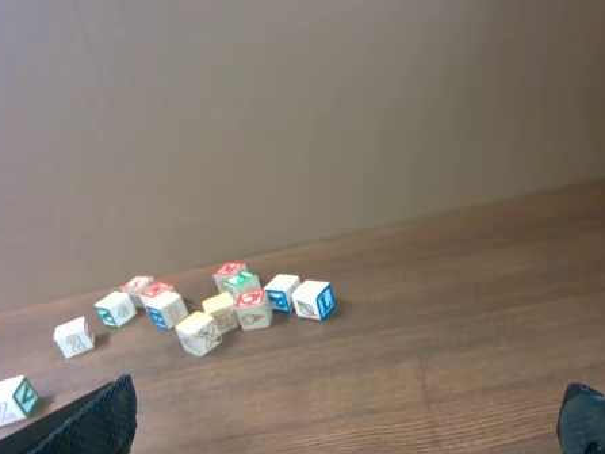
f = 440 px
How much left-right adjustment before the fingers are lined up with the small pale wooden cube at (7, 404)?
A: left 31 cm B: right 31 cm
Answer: A
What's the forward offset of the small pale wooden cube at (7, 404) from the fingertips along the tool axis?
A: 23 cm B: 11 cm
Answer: A
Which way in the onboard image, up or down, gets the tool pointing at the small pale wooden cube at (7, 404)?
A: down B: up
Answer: A
